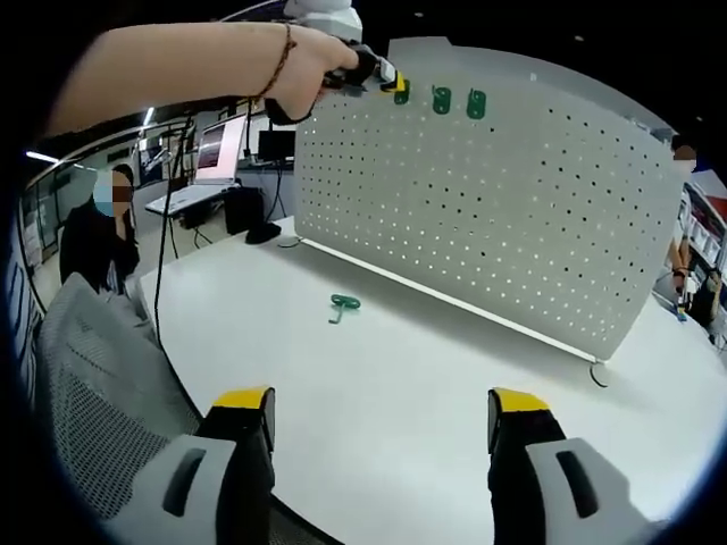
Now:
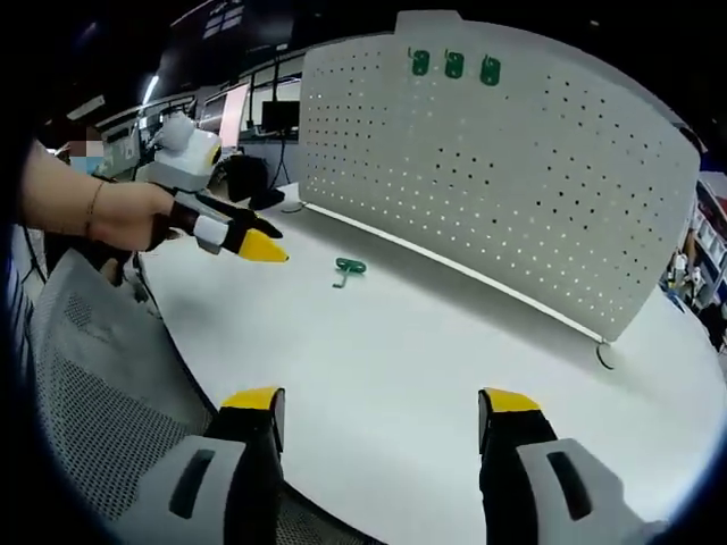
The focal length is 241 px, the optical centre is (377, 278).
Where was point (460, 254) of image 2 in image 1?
[452, 288]
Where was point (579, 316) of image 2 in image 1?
[572, 338]
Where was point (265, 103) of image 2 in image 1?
[261, 133]
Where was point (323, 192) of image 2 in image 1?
[318, 227]
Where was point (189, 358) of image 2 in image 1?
[188, 386]
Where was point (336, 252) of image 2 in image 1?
[331, 288]
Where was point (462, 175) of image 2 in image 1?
[451, 210]
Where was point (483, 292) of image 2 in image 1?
[474, 323]
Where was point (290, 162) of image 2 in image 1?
[285, 193]
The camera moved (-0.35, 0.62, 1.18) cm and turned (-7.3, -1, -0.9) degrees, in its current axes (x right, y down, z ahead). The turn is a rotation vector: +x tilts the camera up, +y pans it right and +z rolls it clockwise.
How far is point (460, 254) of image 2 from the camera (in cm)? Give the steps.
Match in image 1: (452, 288)
Lens distortion: small
With the camera's turn undone = (452, 288) rotated by (7.3, 1, 0.9) degrees = (457, 258)
Shift in y = 258 − 254 = 4 px, too small to triangulate
Depth by eye ≈ 36.5 cm
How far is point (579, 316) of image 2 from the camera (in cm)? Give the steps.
Match in image 1: (572, 338)
Lens distortion: too large to triangulate
Depth by eye ≈ 27.6 cm
